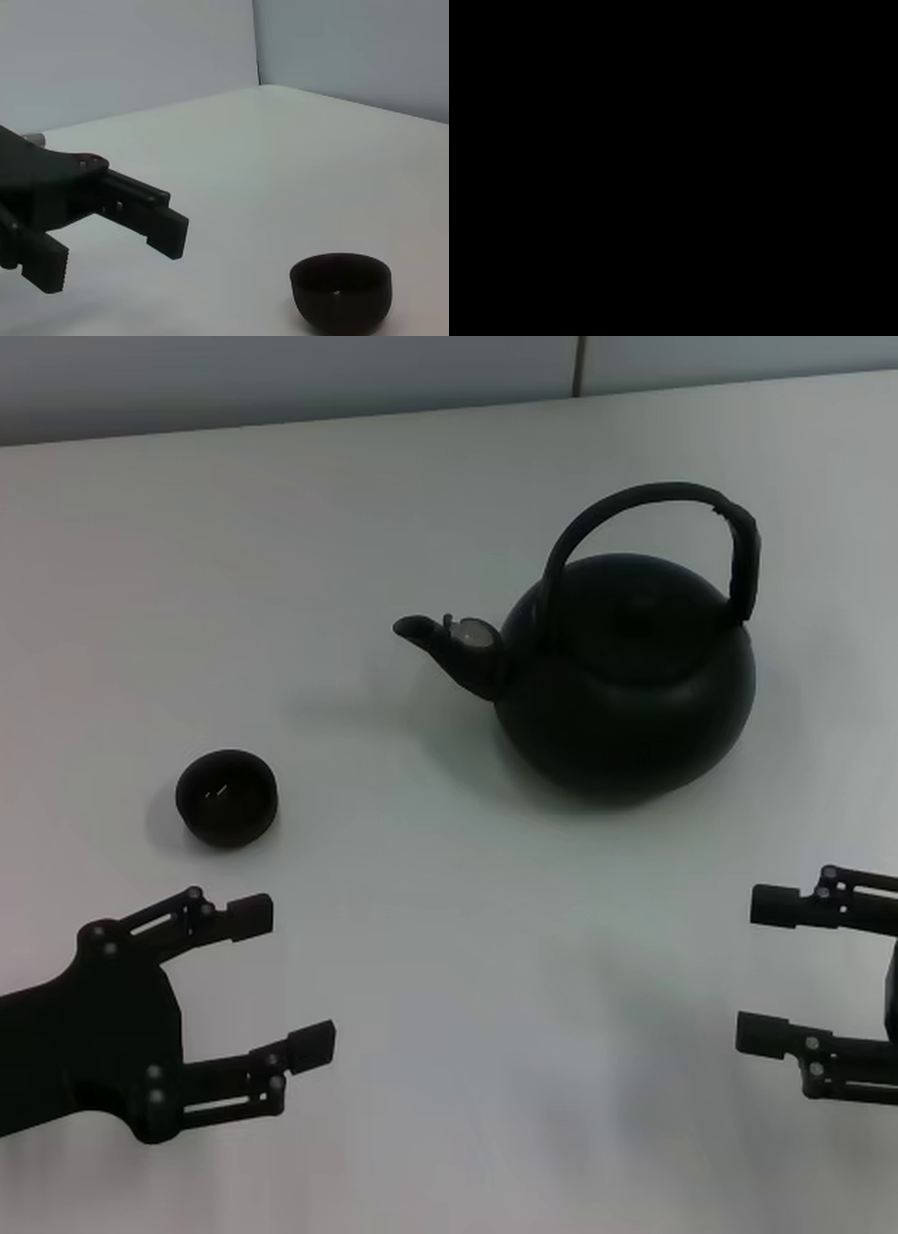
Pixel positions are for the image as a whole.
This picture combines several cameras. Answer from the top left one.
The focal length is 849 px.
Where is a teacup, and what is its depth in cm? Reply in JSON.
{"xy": [342, 292], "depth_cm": 46.0}
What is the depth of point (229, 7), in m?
1.03
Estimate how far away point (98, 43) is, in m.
0.97
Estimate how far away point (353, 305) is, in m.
0.43
